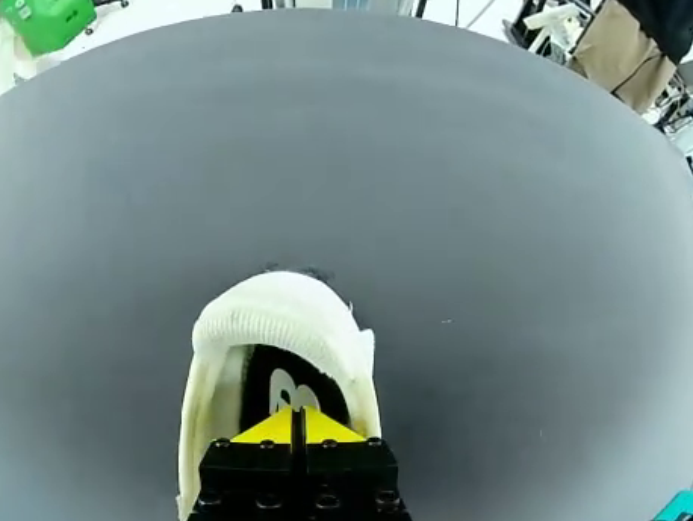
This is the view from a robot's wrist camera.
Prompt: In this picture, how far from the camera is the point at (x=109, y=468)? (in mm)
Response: The point at (x=109, y=468) sits about 142 mm away.

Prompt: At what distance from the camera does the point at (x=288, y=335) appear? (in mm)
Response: That's 100 mm.

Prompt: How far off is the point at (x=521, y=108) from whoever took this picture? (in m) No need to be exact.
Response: Approximately 0.27 m.

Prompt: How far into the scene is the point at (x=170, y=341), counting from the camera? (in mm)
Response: It's about 176 mm away.

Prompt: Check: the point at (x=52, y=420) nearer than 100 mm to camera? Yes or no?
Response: No

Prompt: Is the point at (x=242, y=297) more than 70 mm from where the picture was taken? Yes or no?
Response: Yes

